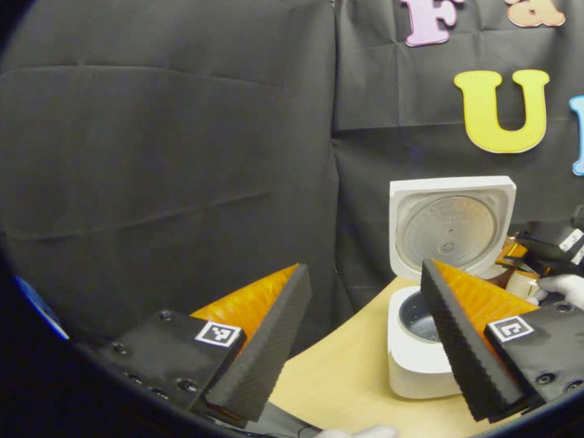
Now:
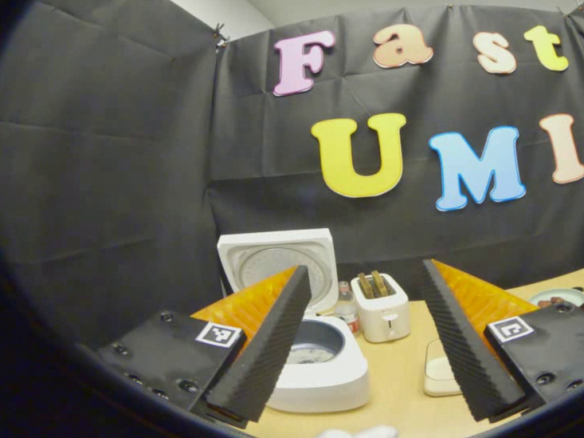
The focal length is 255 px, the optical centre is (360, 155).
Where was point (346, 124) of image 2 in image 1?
[490, 77]
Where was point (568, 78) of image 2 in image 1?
out of view
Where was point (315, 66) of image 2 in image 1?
[449, 20]
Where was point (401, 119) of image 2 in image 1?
[545, 76]
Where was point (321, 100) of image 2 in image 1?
[459, 53]
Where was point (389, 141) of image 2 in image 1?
[534, 97]
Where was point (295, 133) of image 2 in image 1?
[433, 84]
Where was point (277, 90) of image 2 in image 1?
[411, 40]
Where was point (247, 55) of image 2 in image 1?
[369, 8]
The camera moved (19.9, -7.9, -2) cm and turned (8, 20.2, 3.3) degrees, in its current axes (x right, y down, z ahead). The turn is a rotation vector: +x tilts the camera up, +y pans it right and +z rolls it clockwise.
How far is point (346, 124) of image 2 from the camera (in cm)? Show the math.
Same point in image 1: (490, 77)
Lens distortion: too large to triangulate
Depth by eye ≈ 97.0 cm
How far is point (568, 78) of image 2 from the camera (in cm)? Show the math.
Same point in image 1: out of view, so can't triangulate
Depth by eye ≈ 83.9 cm
